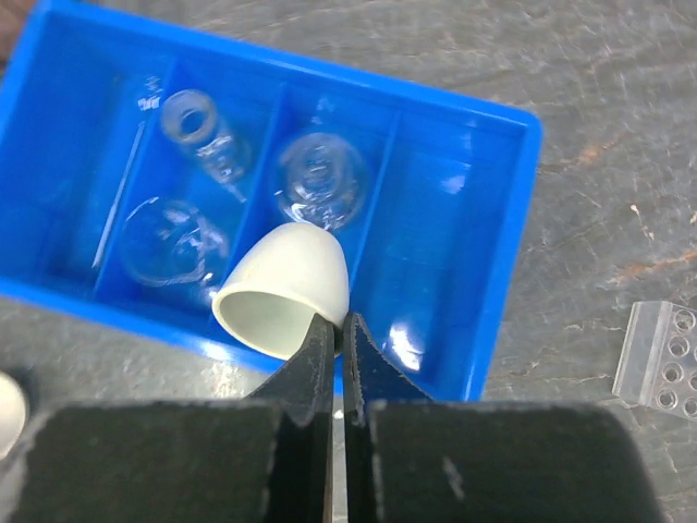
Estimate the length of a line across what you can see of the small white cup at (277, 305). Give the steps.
Real size ≈ 5.0 cm
Edges: (242, 341), (339, 244)
Size in pixels = √((339 − 242)² + (341 − 244)²) = 137 px
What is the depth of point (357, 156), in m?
0.29
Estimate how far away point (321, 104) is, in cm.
30.1
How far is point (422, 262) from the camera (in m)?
0.34
